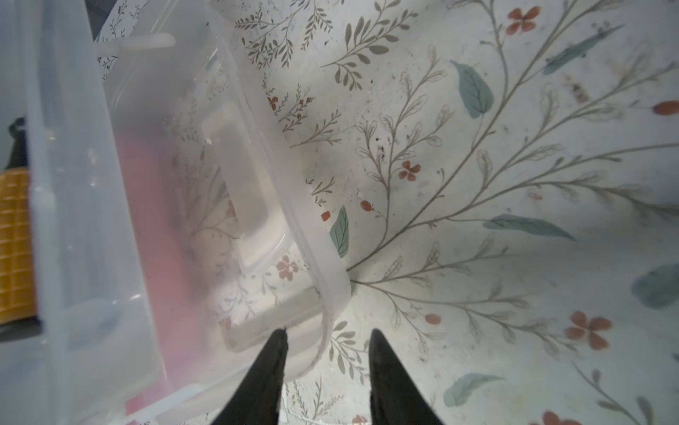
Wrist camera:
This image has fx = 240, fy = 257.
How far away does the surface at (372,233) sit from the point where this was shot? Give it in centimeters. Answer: It's 15.2 cm away.
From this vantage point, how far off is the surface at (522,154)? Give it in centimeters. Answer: The camera is 11.7 cm from the surface at (522,154).
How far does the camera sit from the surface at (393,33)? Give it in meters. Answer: Approximately 0.152 m.
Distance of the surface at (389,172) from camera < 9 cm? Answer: No.
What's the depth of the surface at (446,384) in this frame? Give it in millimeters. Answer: That's 127 mm.
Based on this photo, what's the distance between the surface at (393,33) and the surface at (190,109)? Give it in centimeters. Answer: 21.1 cm
